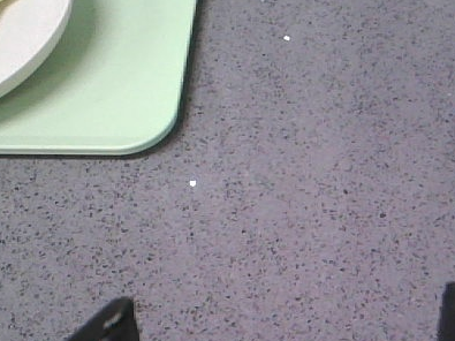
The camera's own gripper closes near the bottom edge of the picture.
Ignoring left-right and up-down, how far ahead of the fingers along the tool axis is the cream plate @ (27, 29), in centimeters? 34.6
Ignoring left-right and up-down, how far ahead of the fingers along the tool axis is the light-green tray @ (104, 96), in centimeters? 28.7
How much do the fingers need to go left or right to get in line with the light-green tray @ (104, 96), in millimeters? left 128
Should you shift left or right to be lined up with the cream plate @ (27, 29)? left
